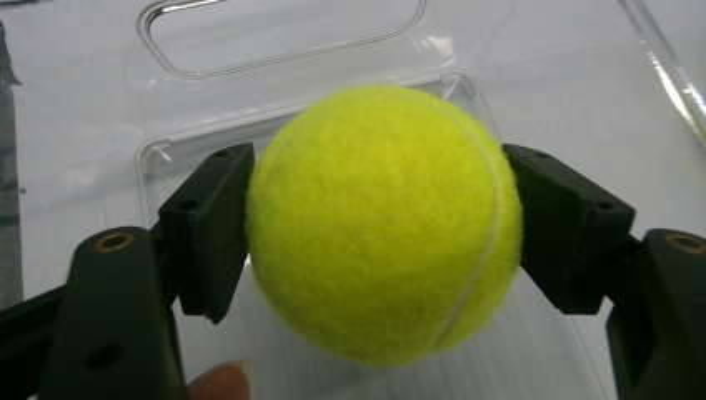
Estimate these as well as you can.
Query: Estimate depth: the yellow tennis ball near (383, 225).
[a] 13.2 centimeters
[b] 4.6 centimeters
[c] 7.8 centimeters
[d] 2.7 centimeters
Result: c
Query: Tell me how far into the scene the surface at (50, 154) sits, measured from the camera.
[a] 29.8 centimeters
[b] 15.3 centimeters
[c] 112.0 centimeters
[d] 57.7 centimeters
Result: b
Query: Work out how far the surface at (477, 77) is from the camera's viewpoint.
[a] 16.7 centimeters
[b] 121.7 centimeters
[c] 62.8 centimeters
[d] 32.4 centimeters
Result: a
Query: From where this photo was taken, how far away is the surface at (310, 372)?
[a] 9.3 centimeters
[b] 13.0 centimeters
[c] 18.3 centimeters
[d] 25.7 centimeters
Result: b
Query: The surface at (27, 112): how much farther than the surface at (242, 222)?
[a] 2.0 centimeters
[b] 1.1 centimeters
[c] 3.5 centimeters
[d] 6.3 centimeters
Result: d
